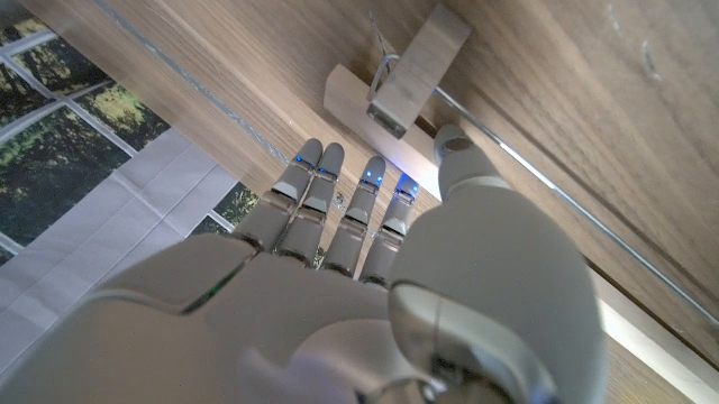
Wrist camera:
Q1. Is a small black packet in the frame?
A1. no

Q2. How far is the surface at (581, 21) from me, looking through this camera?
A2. 8.1 centimeters

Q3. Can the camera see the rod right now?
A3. yes

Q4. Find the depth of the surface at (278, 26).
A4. 15.1 centimeters

